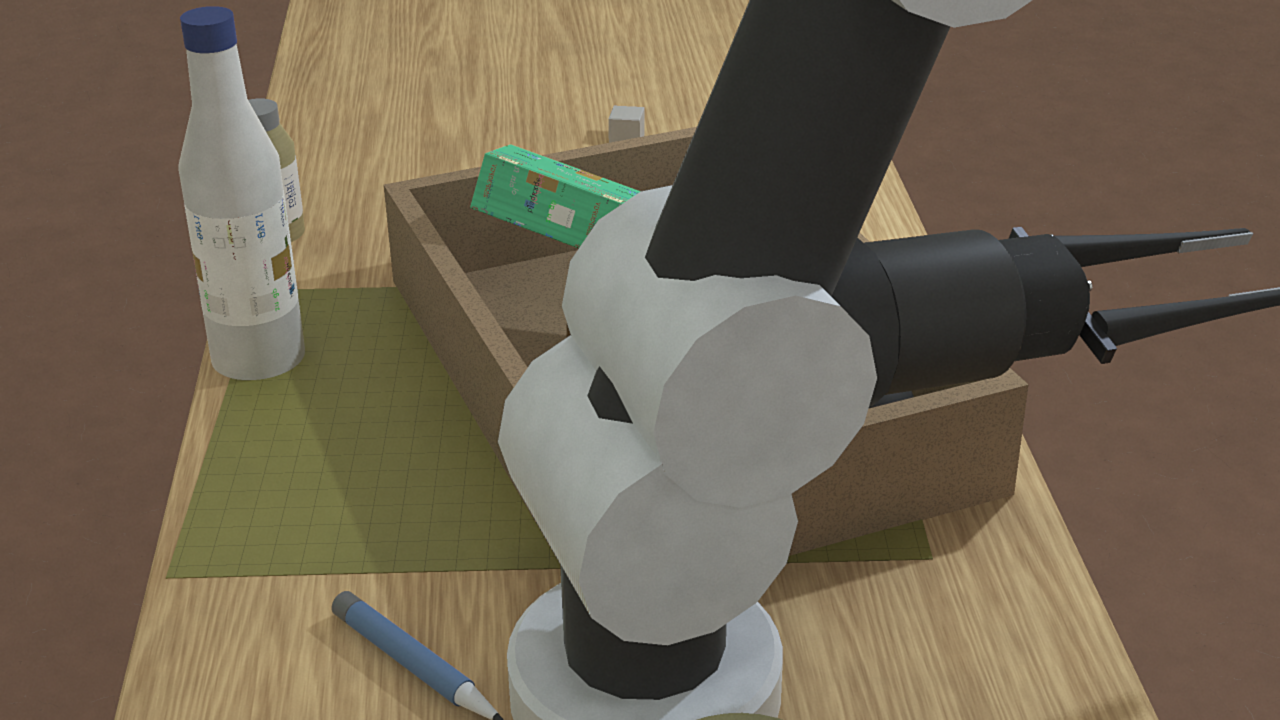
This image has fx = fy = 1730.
- Could you check which is nearer to the camera, the marker @ (411, 654) or the cube @ (626, 123)? Use a full sentence.
- Measured from the camera, the closer of the marker @ (411, 654) and the cube @ (626, 123) is the marker.
- Could you check which is nearer to the camera, the surface at (725, 534) or the surface at (74, 437)? Use a full sentence.
- Measured from the camera, the closer of the surface at (725, 534) and the surface at (74, 437) is the surface at (725, 534).
- Could you check which is nearer to the camera, the surface at (1204, 629) or the bottle @ (236, 212)? Use a full sentence.
- Measured from the camera, the closer of the surface at (1204, 629) and the bottle @ (236, 212) is the bottle @ (236, 212).
